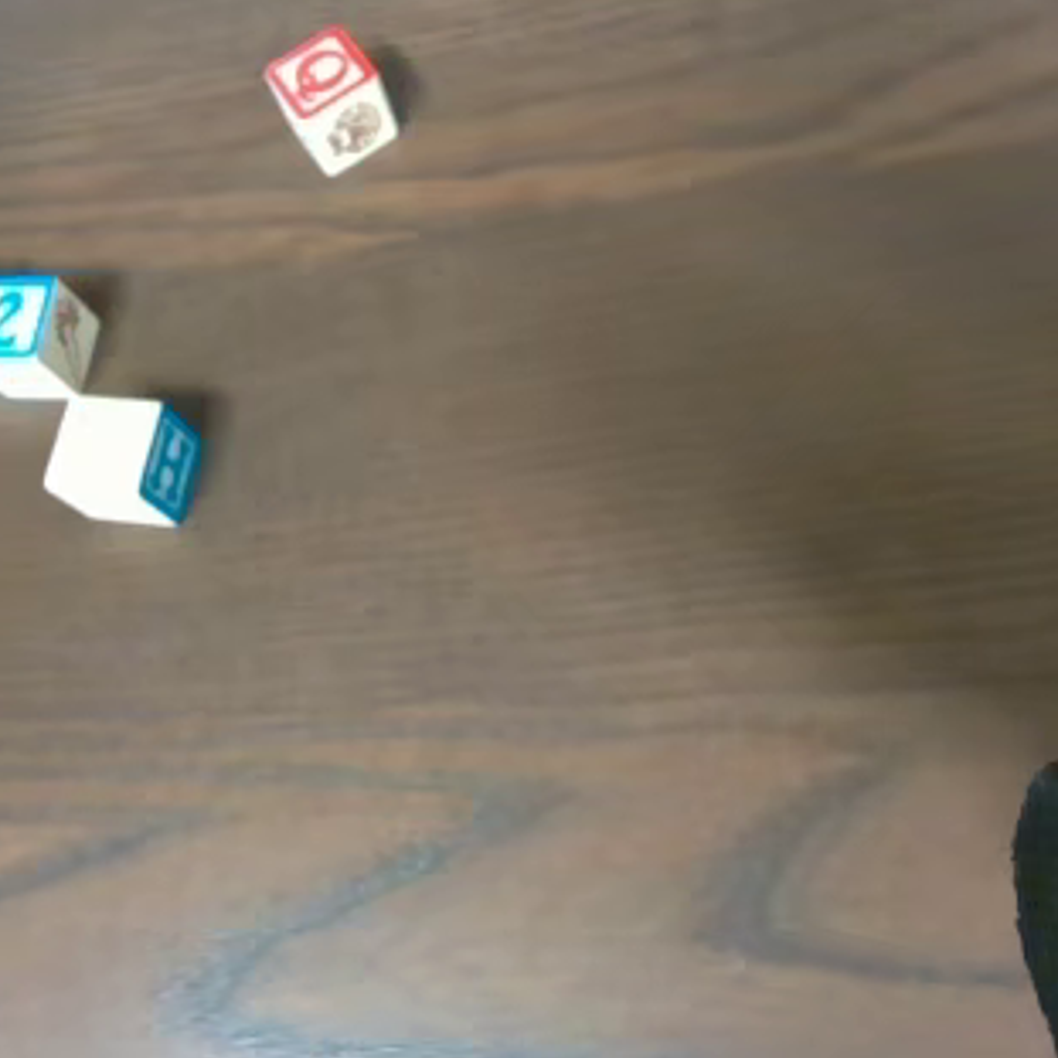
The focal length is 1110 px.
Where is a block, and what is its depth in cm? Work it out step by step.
Location: (127, 447)
Edge pixels: (56, 444), (195, 476)
Apparent span = √((195 - 56)² + (476 - 444)²) = 143 px
Real span ≈ 4.1 cm
Depth = focal length × real span / apparent span = 1110 × 4.1 / 143 = 31.8 cm
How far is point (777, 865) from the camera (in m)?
0.273
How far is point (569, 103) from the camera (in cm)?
37.4
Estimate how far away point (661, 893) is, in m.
0.275
